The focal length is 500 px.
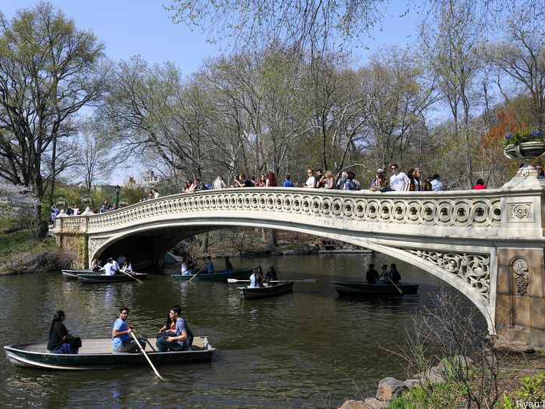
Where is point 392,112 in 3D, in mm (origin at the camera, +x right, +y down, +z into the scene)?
(7450, -5734, 31433)

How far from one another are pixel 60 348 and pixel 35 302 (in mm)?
8797

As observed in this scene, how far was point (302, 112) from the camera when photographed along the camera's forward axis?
29019 mm

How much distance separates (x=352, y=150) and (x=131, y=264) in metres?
21.7

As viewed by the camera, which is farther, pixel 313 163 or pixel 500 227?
pixel 313 163

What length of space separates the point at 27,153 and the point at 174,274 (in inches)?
611

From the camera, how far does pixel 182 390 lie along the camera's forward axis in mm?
9409

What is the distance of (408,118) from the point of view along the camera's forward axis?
30.9 meters

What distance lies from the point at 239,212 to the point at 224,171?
17287mm

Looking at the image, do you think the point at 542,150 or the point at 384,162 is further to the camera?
the point at 384,162

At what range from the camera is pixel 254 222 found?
1673 centimetres

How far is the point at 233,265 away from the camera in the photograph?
28840mm

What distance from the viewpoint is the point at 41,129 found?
31.7 m

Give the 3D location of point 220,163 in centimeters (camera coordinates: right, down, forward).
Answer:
(-341, -266, 3279)

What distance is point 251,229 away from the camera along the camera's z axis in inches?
1492

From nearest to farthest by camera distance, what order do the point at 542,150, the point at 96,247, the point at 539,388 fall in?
the point at 539,388 < the point at 542,150 < the point at 96,247

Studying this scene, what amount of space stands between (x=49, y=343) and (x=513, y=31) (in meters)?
21.4

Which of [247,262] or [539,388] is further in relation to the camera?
[247,262]

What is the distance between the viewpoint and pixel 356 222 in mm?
12719

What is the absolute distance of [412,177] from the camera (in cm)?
1255

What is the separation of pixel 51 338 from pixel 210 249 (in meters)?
23.6

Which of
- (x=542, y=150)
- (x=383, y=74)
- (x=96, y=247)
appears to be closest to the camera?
(x=542, y=150)

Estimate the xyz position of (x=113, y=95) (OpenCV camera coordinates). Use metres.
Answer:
(-10.47, -7.15, 32.79)
